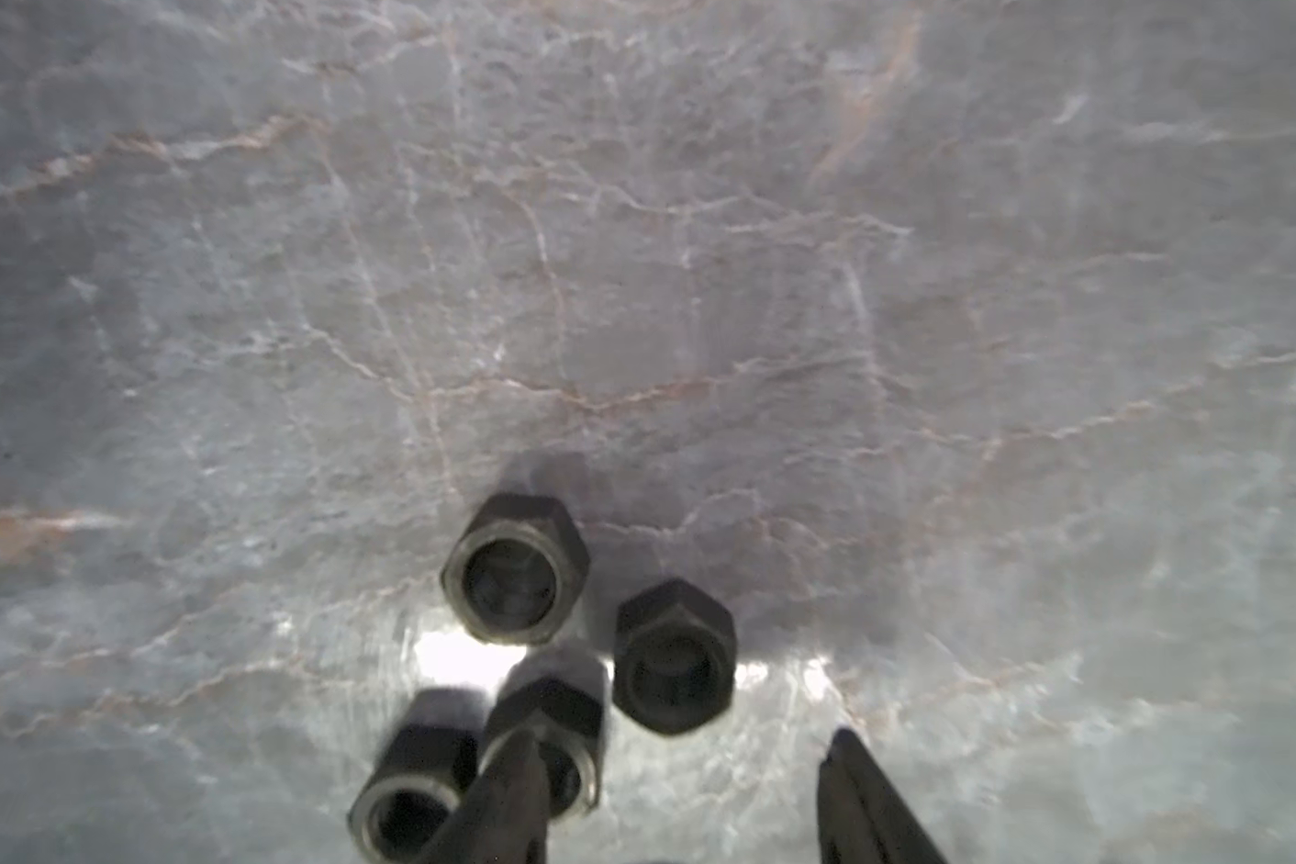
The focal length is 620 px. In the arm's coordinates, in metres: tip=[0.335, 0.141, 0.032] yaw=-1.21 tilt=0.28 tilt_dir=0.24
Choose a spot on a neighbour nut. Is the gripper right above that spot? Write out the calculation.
Neighbour nut: pixel (425, 772)
Going straight down, the gripper lands at: (674, 733)
Error right in the image ~ -0.043 m
Error up in the image ~ -0.007 m
Image right, in the arm's axes = (cos(yaw), sin(yaw)) = (cos(-1.21), sin(-1.21)) = (0.353, -0.936)
Image up, in the arm's axes = (-sin(yaw), cos(yaw)) = (0.936, 0.353)
Move = error right * image right + error up * image up = -0.043 * (0.353, -0.936) + (-0.007) * (0.936, 0.353) = (-0.022, 0.038) m
Target = tip + move = (0.335, 0.141) + (-0.022, 0.038) = (0.313, 0.179) m
Distance to move = sqrt((-0.022)**2 + 0.038**2) = 0.044 m
Lined up (within 0.02 m)? 0.044 >= 0.02, so no
